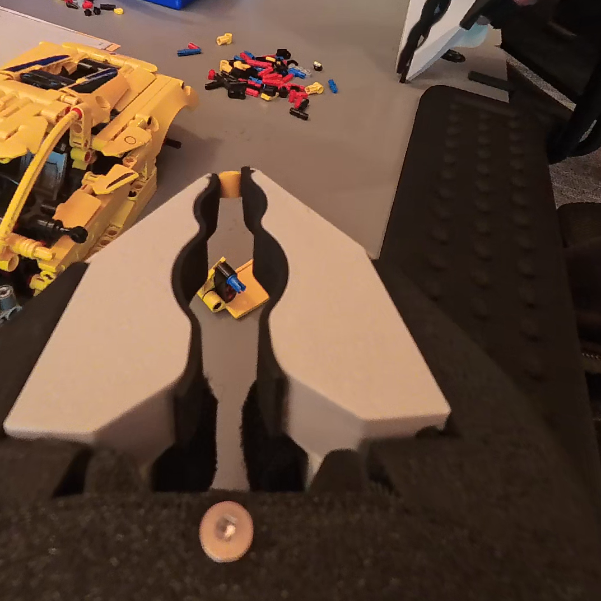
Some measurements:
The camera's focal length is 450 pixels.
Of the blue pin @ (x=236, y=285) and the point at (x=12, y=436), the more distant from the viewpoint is the blue pin @ (x=236, y=285).
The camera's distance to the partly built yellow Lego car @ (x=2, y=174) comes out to 18.5 cm.
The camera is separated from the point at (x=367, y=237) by 28.2 cm.
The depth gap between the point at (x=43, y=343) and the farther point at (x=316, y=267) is 2.2 cm.
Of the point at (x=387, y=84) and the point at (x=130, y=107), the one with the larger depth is the point at (x=387, y=84).
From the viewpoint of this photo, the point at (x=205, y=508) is 5.6 cm away.
